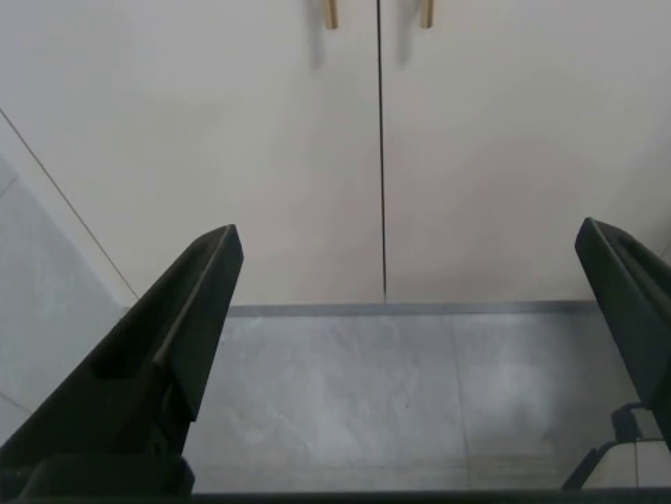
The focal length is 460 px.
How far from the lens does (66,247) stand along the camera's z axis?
0.694m

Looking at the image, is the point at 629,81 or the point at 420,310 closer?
the point at 629,81

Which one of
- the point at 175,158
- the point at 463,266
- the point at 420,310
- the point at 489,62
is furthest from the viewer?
the point at 420,310

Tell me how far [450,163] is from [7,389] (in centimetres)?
60.8

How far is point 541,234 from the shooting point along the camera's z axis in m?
0.624

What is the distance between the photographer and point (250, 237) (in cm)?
66.4

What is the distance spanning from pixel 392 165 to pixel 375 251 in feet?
0.531

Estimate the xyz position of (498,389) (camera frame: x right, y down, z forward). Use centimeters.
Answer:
(29.4, 24.8, 79.2)

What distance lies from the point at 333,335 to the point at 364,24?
2.023 feet

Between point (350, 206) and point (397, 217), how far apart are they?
0.067 meters

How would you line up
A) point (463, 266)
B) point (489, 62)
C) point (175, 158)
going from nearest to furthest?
1. point (489, 62)
2. point (175, 158)
3. point (463, 266)

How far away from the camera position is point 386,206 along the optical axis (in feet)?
1.976

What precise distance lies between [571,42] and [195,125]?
399 mm

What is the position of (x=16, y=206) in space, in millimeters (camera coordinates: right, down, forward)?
(-395, -56, 604)

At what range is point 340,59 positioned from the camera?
17.73 inches

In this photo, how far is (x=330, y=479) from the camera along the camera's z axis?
733 millimetres

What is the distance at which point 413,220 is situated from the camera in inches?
24.33

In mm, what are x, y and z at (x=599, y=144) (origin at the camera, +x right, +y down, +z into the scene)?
(306, -125, 502)

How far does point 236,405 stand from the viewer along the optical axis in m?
0.835

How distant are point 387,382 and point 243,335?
0.305m

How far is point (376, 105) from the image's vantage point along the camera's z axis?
0.487 m

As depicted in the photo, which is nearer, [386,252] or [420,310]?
[386,252]

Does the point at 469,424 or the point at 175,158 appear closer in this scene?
the point at 175,158
